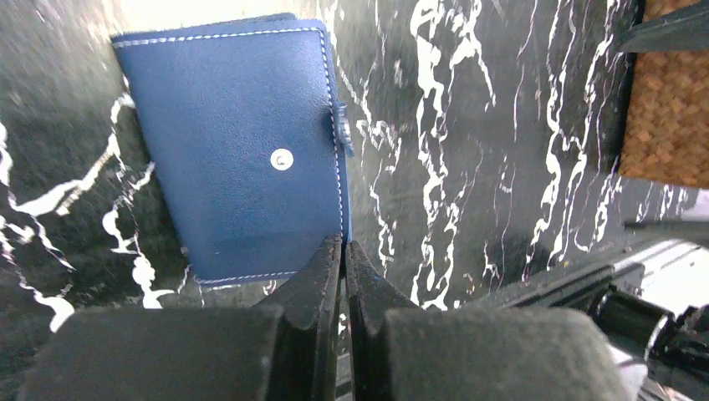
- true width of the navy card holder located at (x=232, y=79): 7.7 cm
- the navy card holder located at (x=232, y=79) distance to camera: 13.0 cm
